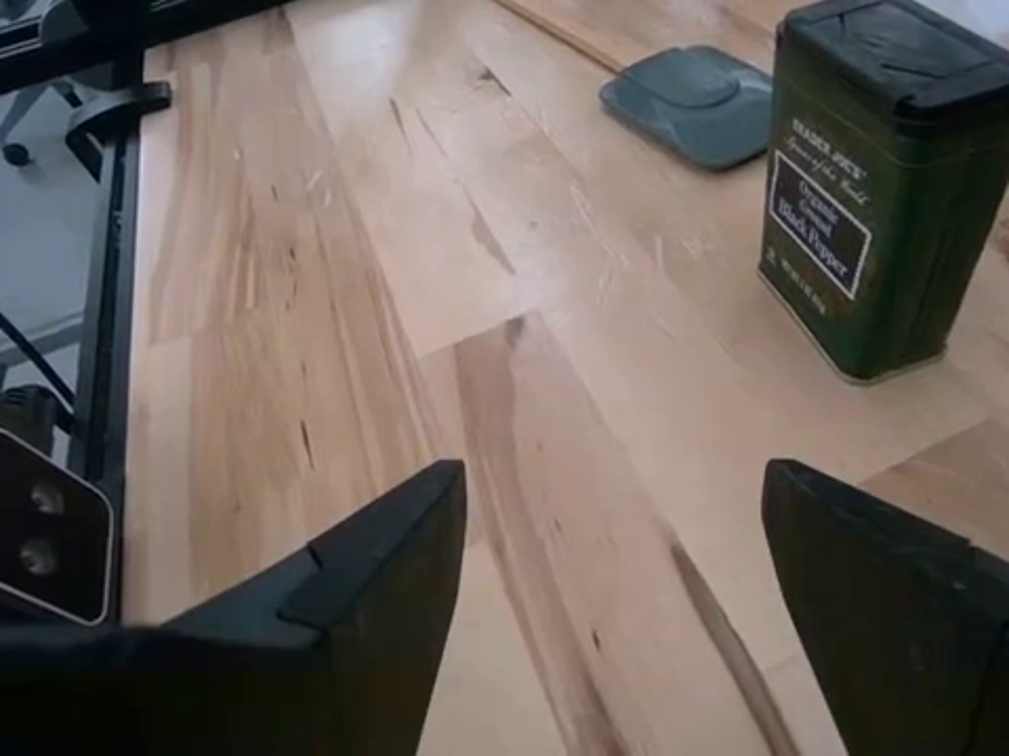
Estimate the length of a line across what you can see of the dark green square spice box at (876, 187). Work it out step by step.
Actual span ≈ 5.6 cm
Endpoints: (770, 148), (988, 230)
Span in pixels = √((988 − 770)² + (230 − 148)²) = 233 px
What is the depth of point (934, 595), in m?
0.066
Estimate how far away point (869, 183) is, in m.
0.150
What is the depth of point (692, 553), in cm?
16.5
